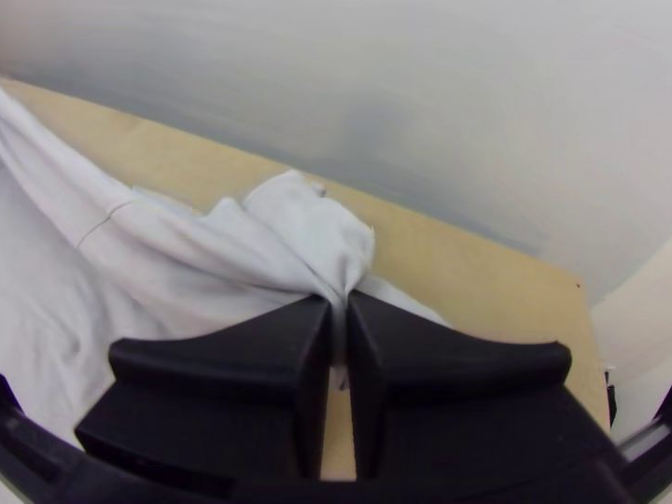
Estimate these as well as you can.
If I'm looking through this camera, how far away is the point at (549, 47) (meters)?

Roughly 0.252 meters from the viewpoint.

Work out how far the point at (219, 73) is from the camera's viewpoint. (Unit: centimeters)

Maybe 36.6 centimeters.

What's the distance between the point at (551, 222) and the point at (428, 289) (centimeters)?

Just about 32.4 centimeters.

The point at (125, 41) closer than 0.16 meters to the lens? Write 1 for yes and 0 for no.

0

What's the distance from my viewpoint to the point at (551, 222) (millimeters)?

Somewhere near 437 millimeters.

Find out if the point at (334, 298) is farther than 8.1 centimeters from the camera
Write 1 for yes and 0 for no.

1

